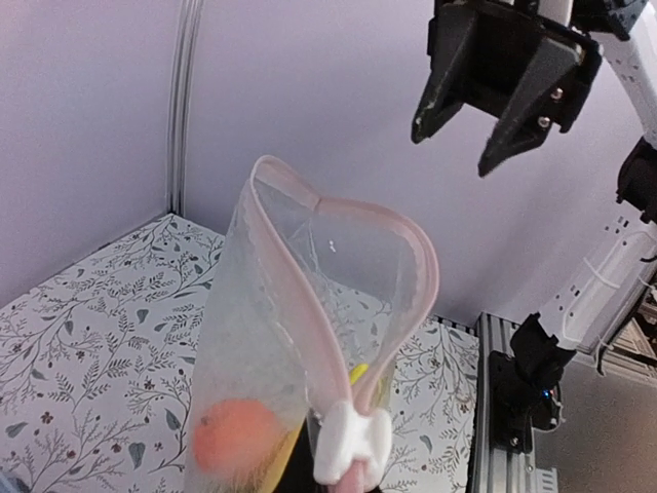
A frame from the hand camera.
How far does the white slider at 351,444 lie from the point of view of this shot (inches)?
Roughly 2.8 inches.

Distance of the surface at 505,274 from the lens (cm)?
Roughly 61.2 centimeters.

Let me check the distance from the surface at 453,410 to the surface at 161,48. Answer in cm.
Roughly 81.2 centimeters.

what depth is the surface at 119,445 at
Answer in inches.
Roughly 11.6 inches.

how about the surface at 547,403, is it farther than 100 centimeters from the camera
No.

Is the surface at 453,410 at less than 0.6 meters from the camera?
Yes.

